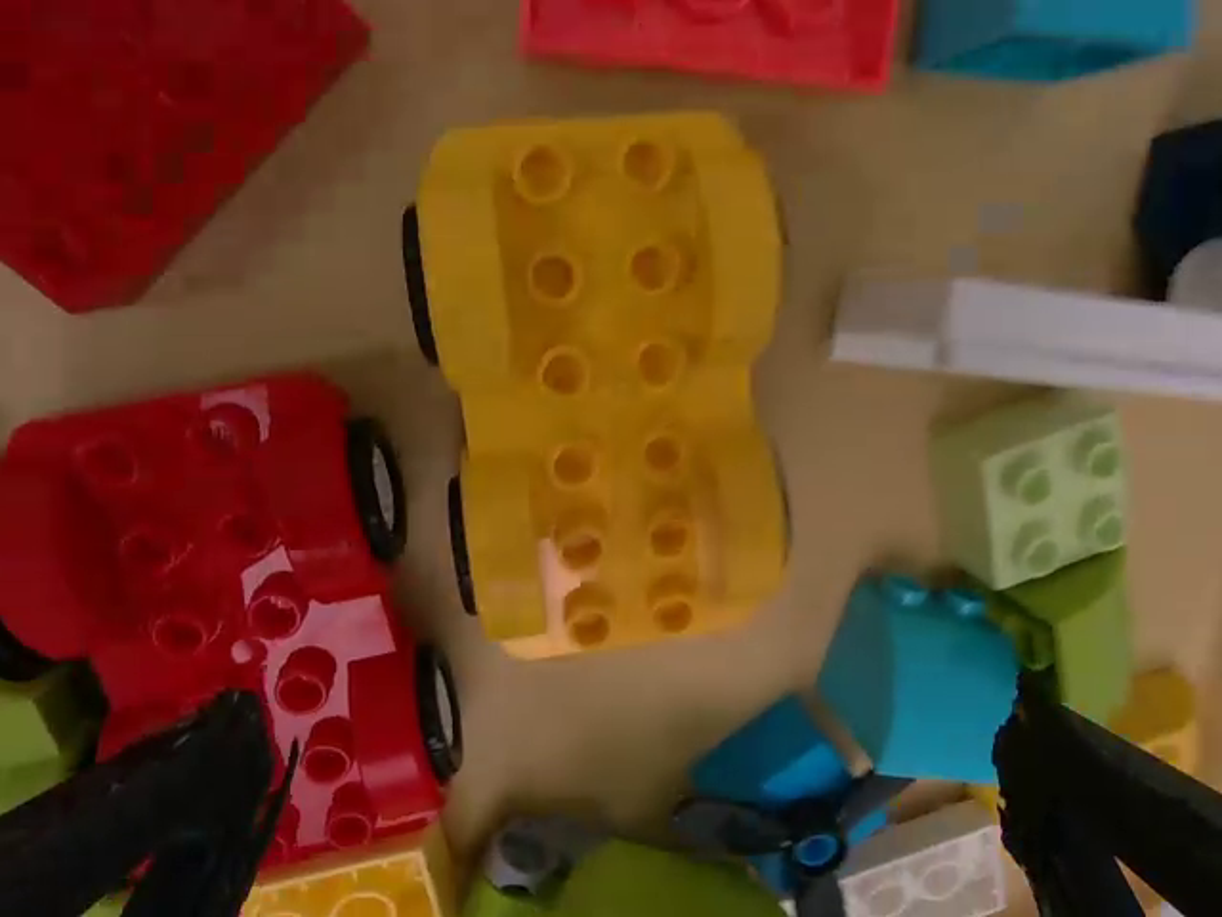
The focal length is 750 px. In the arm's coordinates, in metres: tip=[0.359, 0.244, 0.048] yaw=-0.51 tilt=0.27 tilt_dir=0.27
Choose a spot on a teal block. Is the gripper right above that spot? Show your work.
Teal block: at (919, 669)
Going straight down, the gripper lands at: (583, 590)
Gap right in the picture ≈ 0.074 m
Gap up in the picture ≈ -0.028 m
Picture right, in the arm's axes = (cos(yaw), sin(yaw)) = (cos(-0.51), sin(-0.51)) = (0.873, -0.488)
Picture up, in the arm's axes = (-sin(yaw), cos(yaw)) = (0.488, 0.873)
Move = gap right · picture right + gap up · picture up = 0.074 · (0.873, -0.488) + (-0.028) · (0.488, 0.873) = (0.051, -0.061) m
Goal = tip + move = (0.359, 0.244) + (0.051, -0.061) = (0.410, 0.183) m
Length of the move = √(0.051² + (-0.061)²) = 0.080 m
Lined up (within 0.02 m)? 0.080 ≥ 0.02, so no
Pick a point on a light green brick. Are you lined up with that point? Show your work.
Light green brick: at (1032, 488)
Going straight down, the gripper lands at: (583, 590)
Gap right in the picture ≈ 0.095 m
Gap up in the picture ≈ 0.012 m
Picture right, in the arm's axes = (cos(yaw), sin(yaw)) = (cos(-0.51), sin(-0.51)) = (0.873, -0.488)
Picture up, in the arm's axes = (-sin(yaw), cos(yaw)) = (0.488, 0.873)
Move = gap right · picture right + gap up · picture up = 0.095 · (0.873, -0.488) + 0.012 · (0.488, 0.873) = (0.089, -0.036) m
Goal = tip + move = (0.359, 0.244) + (0.089, -0.036) = (0.448, 0.208) m
Length of the move = √(0.089² + (-0.036)²) = 0.096 m
Lined up (within 0.02 m)? 0.096 ≥ 0.02, so no
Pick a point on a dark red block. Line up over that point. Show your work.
Dark red block: at (155, 134)
Going straight down, the gripper lands at: (583, 590)
Gap right in the picture ≈ -0.061 m
Gap up in the picture ≈ 0.077 m
Picture right, in the arm's axes = (cos(yaw), sin(yaw)) = (cos(-0.51), sin(-0.51)) = (0.873, -0.488)
Picture up, in the arm's axes = (-sin(yaw), cos(yaw)) = (0.488, 0.873)
Move = gap right · picture right + gap up · picture up = -0.061 · (0.873, -0.488) + 0.077 · (0.488, 0.873) = (-0.016, 0.097) m
Goal = tip + move = (0.359, 0.244) + (-0.016, 0.097) = (0.343, 0.341) m
Length of the move = √((-0.016)² + 0.097²) = 0.098 m
Lined up already (within 0.02 m)? 0.098 ≥ 0.02, so no
